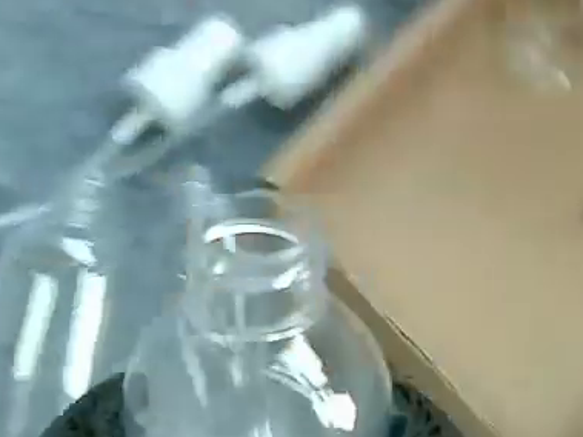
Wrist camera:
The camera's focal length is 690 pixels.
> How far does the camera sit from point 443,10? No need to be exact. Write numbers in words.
twenty-two centimetres
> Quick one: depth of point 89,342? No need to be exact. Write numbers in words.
twenty-two centimetres
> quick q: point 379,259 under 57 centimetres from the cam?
yep
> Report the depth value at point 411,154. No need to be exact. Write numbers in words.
twenty-five centimetres
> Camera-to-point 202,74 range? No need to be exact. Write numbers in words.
twenty-four centimetres
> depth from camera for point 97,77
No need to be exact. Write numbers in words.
twenty-five centimetres
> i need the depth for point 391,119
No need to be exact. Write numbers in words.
twenty-five centimetres
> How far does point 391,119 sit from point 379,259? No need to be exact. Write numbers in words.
five centimetres
